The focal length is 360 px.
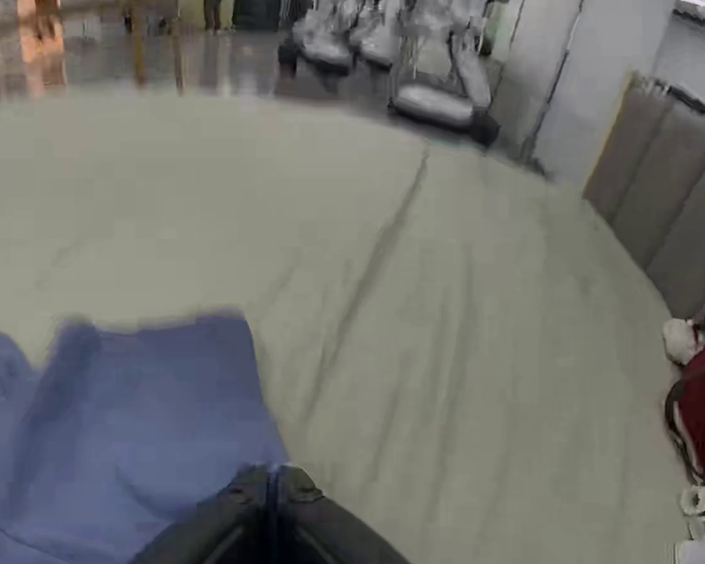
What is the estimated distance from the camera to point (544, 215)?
610mm

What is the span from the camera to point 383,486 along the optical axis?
19.4 centimetres

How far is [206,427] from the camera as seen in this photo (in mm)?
177

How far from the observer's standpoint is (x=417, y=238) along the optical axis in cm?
41.2

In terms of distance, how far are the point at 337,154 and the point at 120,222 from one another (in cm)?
35.0

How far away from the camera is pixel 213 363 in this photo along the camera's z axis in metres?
0.210

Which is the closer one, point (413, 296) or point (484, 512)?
point (484, 512)

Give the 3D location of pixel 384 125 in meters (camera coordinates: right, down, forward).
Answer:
(0.083, -0.354, 0.775)

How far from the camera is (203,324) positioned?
0.760ft

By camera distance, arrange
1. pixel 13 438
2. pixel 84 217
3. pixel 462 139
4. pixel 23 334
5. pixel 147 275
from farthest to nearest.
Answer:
pixel 462 139 > pixel 84 217 > pixel 147 275 > pixel 23 334 > pixel 13 438

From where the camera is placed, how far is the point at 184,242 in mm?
309

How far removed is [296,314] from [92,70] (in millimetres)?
4835

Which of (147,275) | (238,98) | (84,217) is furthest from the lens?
(238,98)

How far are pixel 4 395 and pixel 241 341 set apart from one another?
0.558 ft

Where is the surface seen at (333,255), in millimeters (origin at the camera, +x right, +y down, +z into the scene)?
(-18, -26, 347)

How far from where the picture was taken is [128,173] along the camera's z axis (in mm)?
383

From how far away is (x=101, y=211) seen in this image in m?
0.315

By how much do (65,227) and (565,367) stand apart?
52.3 centimetres

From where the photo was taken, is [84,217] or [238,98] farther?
[238,98]

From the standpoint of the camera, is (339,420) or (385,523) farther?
(339,420)

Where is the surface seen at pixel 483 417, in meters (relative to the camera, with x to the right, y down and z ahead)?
(0.103, 0.098, 0.251)

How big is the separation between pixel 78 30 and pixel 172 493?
766.4cm

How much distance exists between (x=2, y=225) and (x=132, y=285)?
0.699 ft
